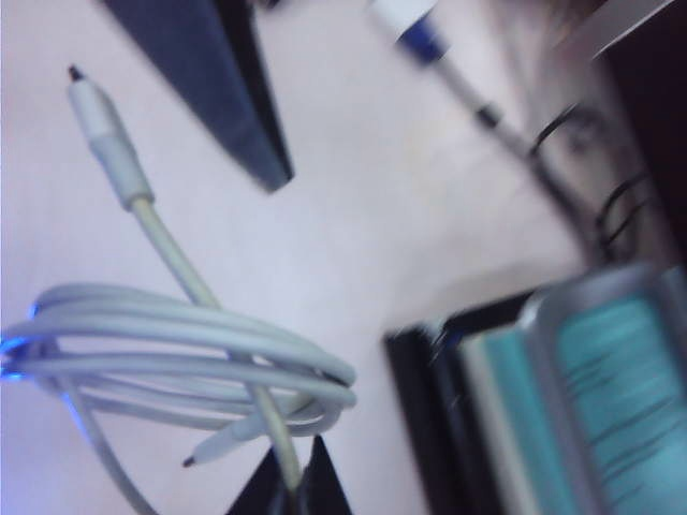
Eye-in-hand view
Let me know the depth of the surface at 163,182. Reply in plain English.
From the lens, the surface at 163,182 is about 14.2 in away.
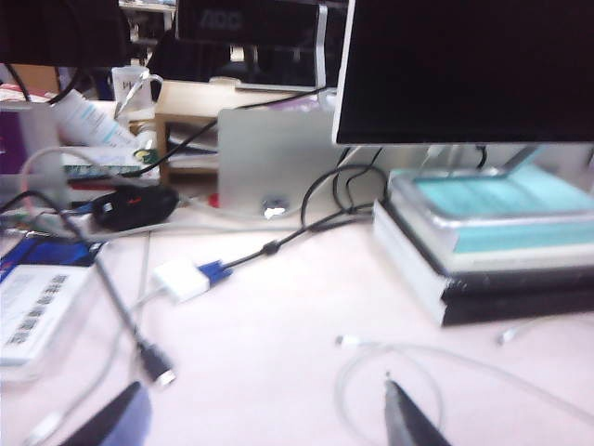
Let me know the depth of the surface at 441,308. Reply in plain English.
From the lens, the surface at 441,308 is about 18.6 in away.
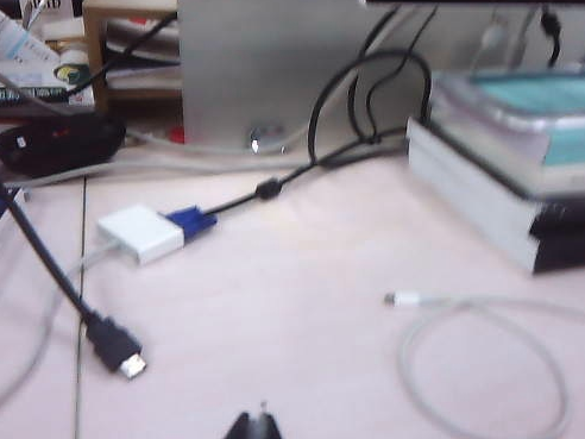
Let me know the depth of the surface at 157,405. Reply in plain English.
From the lens, the surface at 157,405 is about 11.5 in away.
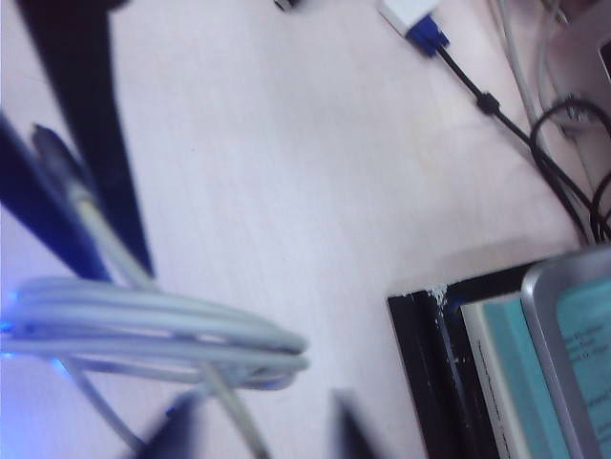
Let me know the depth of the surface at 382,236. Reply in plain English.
From the lens, the surface at 382,236 is about 15.6 in away.
